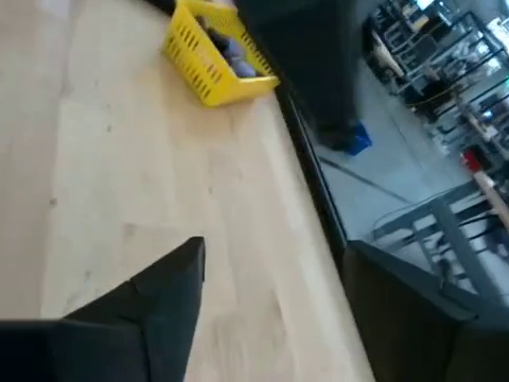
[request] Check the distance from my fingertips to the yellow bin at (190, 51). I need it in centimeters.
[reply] Roughly 30.6 cm
